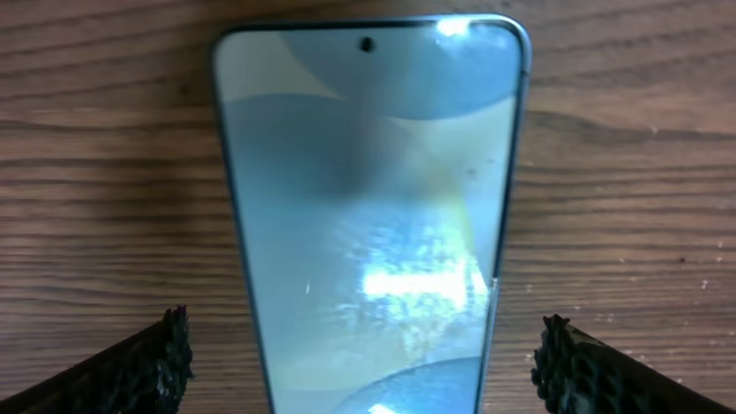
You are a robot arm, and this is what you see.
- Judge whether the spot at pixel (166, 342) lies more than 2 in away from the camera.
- Yes.
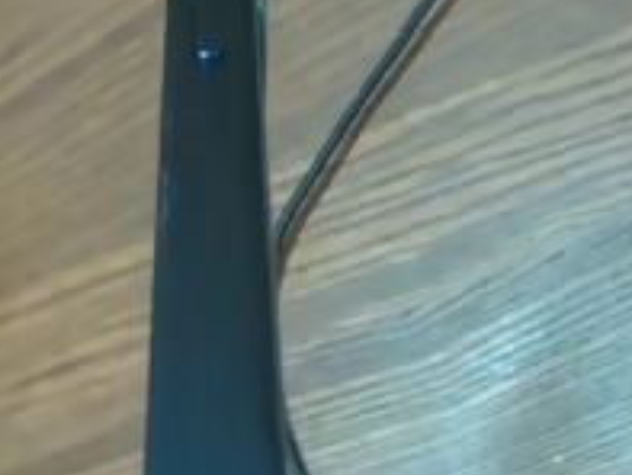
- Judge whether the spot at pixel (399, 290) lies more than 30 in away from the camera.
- No.
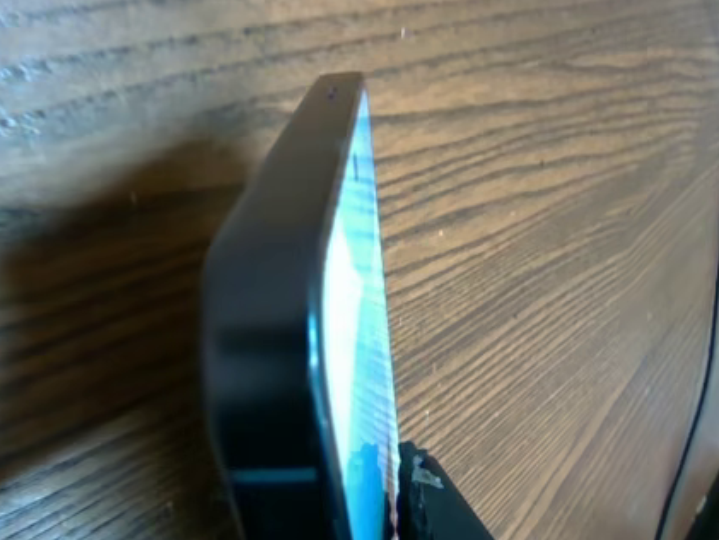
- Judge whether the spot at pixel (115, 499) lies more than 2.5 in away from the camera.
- Yes.
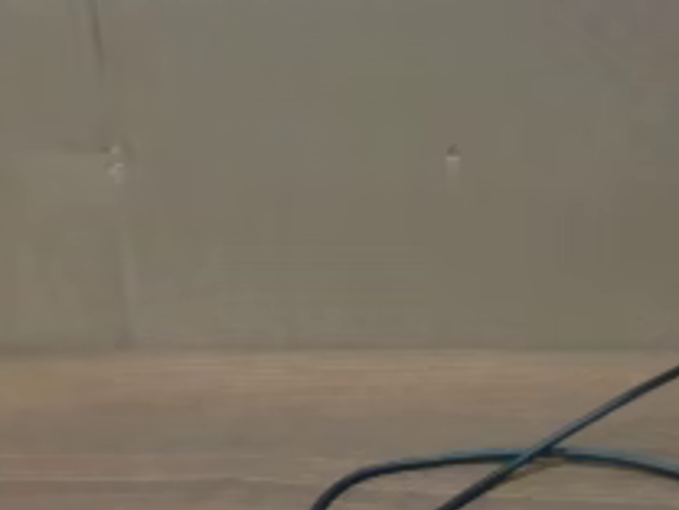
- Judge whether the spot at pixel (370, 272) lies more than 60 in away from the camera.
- No.
